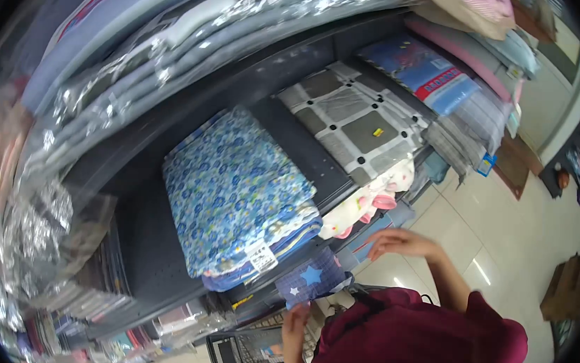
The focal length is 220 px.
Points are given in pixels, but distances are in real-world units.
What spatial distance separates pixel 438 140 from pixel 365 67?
0.44 m

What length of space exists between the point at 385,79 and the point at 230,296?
32.43 inches

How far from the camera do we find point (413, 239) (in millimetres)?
355

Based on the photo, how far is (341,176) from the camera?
1.358 ft

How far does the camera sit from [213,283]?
1.064ft

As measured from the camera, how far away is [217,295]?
61.2 centimetres

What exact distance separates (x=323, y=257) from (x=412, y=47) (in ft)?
2.76

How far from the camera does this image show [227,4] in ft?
0.21

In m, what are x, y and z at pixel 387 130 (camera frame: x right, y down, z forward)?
(0.212, -0.108, 0.424)

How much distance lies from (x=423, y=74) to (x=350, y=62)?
22.3 cm

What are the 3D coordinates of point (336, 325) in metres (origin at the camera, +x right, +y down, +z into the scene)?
(0.128, 0.390, 0.478)

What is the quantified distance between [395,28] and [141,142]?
33.16 inches

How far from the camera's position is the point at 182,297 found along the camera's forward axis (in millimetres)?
367

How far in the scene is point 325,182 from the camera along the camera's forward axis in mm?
417

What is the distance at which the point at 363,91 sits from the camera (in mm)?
487

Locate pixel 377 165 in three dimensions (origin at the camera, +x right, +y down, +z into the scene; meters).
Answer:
(0.171, -0.030, 0.397)

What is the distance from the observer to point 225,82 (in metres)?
0.12

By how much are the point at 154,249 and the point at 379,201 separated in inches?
27.29
